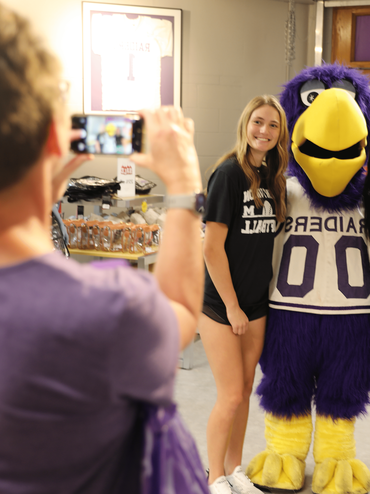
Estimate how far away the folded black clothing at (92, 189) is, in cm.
386.5
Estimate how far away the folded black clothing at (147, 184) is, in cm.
417.6
